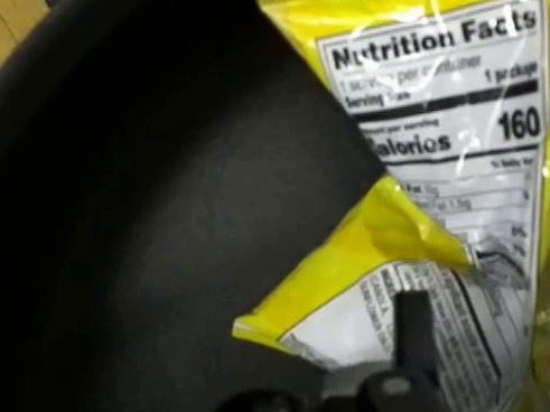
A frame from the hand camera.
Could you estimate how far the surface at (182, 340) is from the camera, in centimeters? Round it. The surface at (182, 340) sits about 23 cm away.
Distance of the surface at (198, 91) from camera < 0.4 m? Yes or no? yes
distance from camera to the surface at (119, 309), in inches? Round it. 9 in.
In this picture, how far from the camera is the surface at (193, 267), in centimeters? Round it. That's 23 cm.
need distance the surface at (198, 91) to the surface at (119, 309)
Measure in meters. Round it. Just about 0.06 m.
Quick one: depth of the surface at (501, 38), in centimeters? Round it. About 14 cm from the camera.
